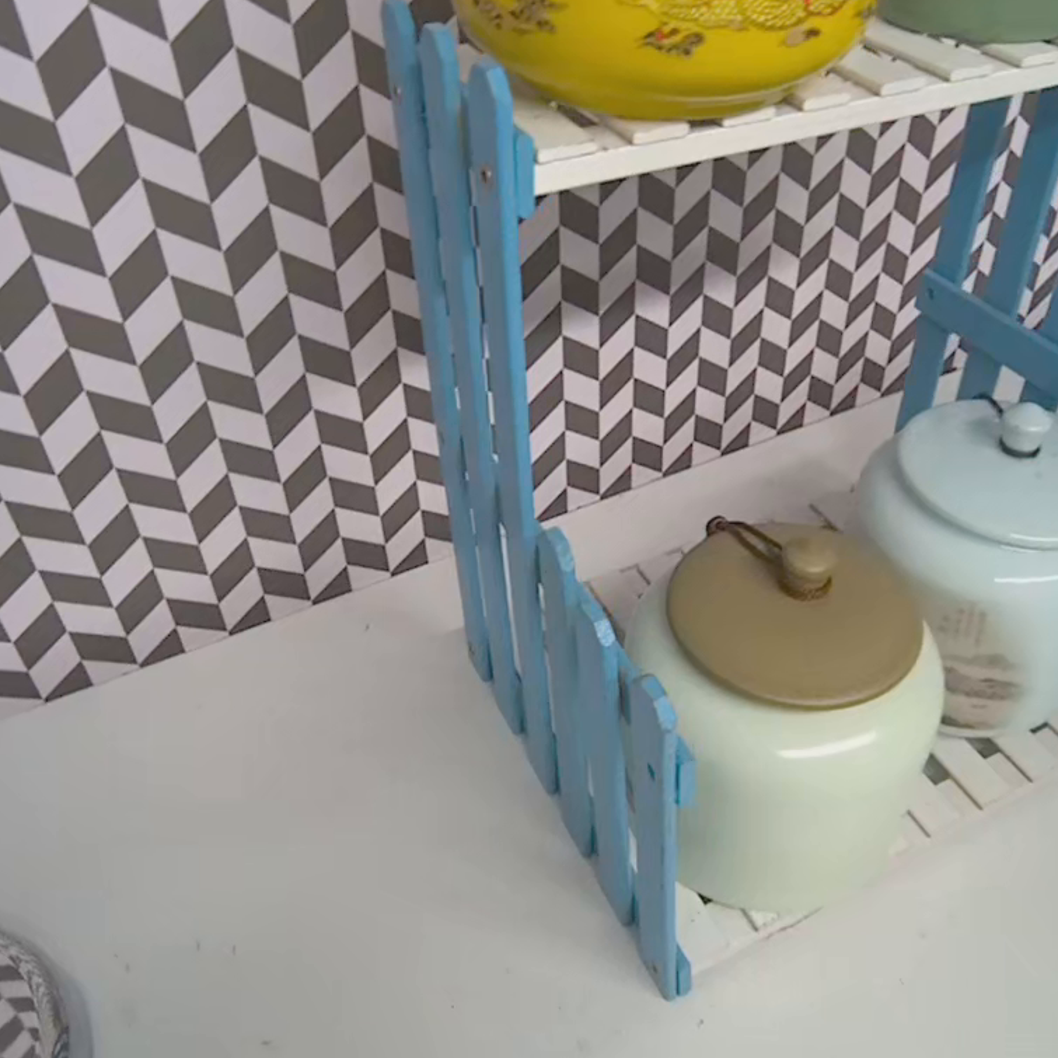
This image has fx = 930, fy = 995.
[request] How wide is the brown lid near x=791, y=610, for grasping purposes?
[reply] 6.7 centimeters
